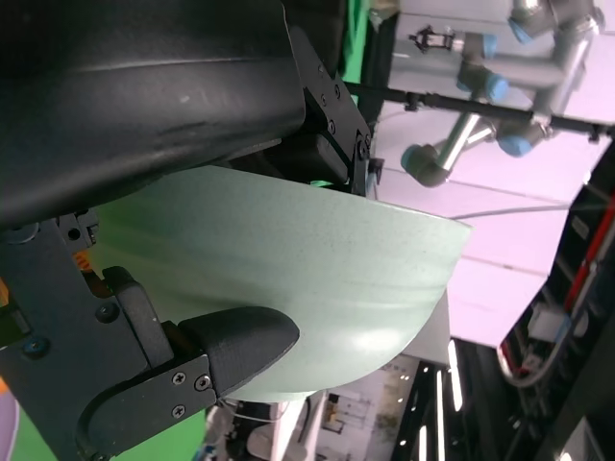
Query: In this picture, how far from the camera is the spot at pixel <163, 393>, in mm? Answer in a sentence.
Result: The camera is separated from the spot at pixel <163, 393> by 74 millimetres.
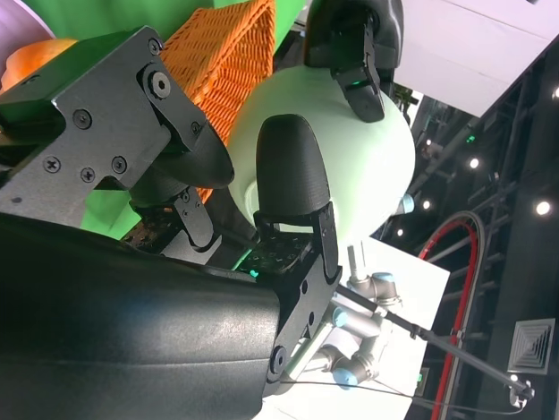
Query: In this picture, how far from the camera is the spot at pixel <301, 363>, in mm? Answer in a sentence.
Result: The camera is separated from the spot at pixel <301, 363> by 1478 millimetres.
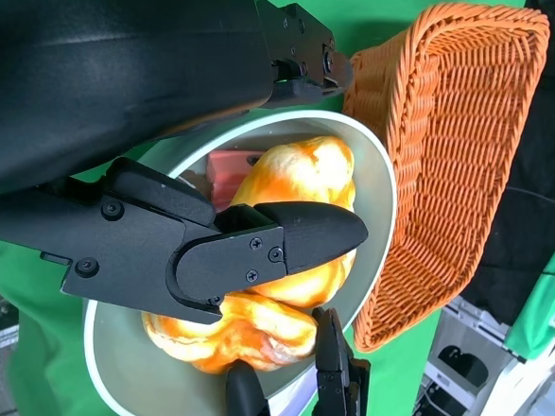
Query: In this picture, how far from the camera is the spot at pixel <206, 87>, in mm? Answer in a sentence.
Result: The camera is separated from the spot at pixel <206, 87> by 71 millimetres.
